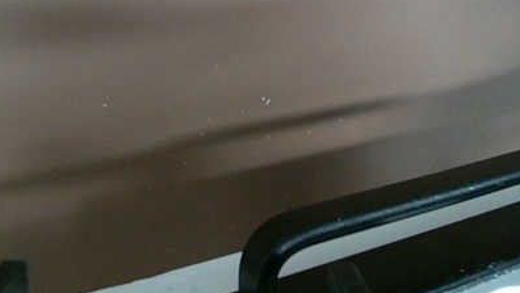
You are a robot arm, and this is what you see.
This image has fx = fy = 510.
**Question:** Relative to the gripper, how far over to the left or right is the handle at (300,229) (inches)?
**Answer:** 1.5 in right.

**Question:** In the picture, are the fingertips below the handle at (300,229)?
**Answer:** Yes.

